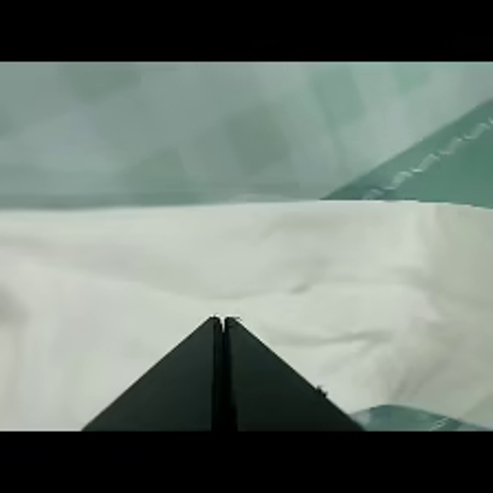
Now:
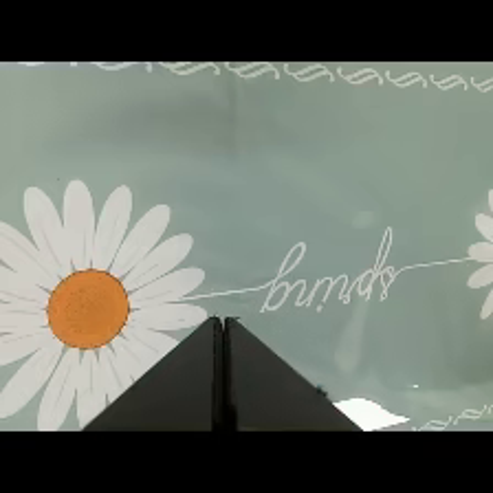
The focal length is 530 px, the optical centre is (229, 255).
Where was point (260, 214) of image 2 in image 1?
out of view
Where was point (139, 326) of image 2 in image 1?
out of view
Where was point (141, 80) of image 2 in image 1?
out of view
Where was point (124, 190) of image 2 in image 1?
out of view
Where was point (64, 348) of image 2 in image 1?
out of view
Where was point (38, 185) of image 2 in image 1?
out of view
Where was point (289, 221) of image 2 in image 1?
out of view
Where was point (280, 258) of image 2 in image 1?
out of view
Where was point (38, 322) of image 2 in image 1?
out of view
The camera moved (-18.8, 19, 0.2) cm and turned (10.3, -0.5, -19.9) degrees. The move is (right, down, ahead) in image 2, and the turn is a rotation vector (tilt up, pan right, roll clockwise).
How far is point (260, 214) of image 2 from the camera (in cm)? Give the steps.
Same point in image 1: out of view, so can't triangulate
Depth ≈ 29.0 cm
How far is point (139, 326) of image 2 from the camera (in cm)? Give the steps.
Same point in image 1: out of view, so can't triangulate
Depth ≈ 26.6 cm
